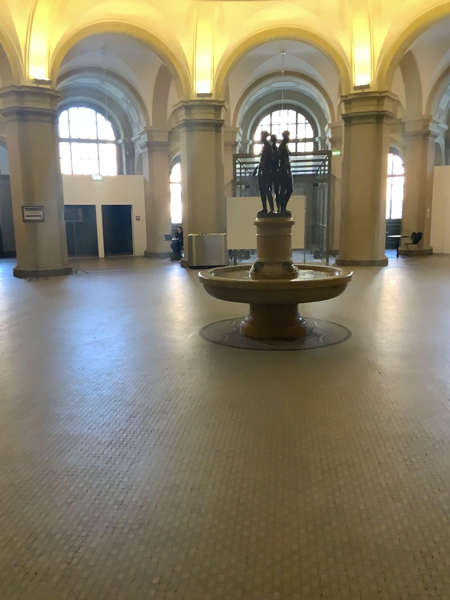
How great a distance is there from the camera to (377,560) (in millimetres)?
2211

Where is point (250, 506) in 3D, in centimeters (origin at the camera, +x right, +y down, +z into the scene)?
(14, 112, 262)

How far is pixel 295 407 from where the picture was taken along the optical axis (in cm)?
396

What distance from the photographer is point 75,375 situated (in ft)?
15.8

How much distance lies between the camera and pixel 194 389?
4.40 metres

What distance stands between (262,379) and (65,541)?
2545 mm

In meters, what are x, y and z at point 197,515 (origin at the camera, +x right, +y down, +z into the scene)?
(-0.14, 1.13, 2.54)

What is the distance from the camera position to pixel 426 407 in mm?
3947

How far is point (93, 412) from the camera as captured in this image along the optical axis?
3914mm

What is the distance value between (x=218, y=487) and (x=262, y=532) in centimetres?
46

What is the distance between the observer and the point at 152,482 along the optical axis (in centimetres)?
287

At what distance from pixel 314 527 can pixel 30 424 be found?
7.48ft

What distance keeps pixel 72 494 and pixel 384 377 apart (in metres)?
3.02

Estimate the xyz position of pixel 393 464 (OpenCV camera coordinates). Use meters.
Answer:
(1.04, 1.05, 3.06)

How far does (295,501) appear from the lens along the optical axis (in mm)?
2652

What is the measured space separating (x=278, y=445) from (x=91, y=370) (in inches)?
92.4

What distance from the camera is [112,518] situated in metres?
2.54
